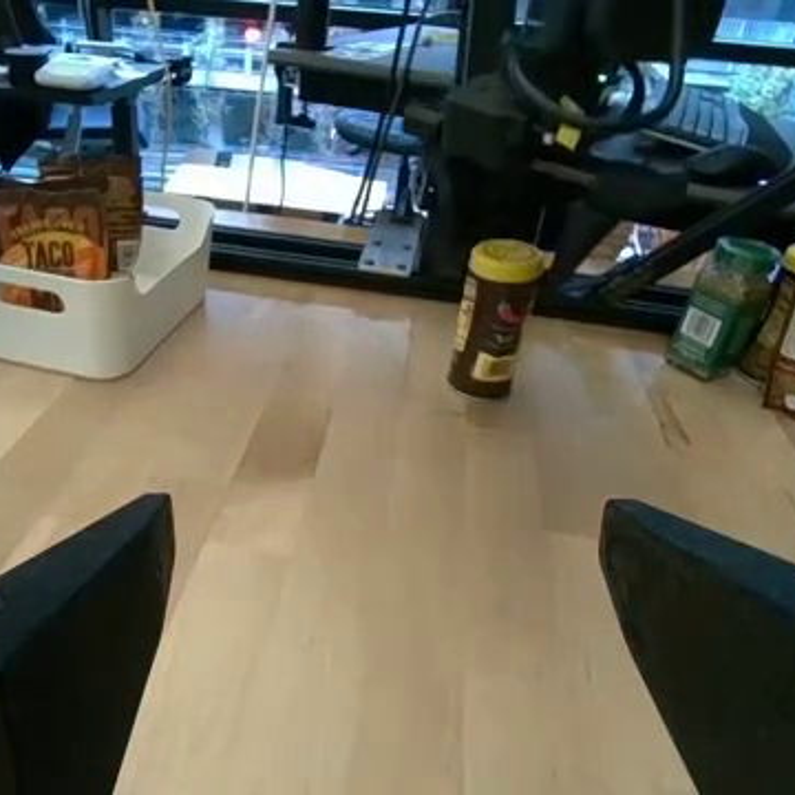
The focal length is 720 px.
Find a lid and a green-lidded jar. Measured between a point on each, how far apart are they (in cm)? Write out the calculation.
Lid: at (506, 261), depth: about 46.0 cm
Green-lidded jar: at (732, 290), depth: about 54.4 cm
Difference in the image plane: about 19.7 cm
Depth difference = 54.4 - 46.0 = 8.4 cm
Total distance = sqrt(difference in the image plane^2 + depth difference^2) = sqrt(19.7^2 + 8.4^2) = 21.4 cm
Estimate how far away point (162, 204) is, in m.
0.641
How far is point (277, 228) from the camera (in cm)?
79.5
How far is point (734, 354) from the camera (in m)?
0.575
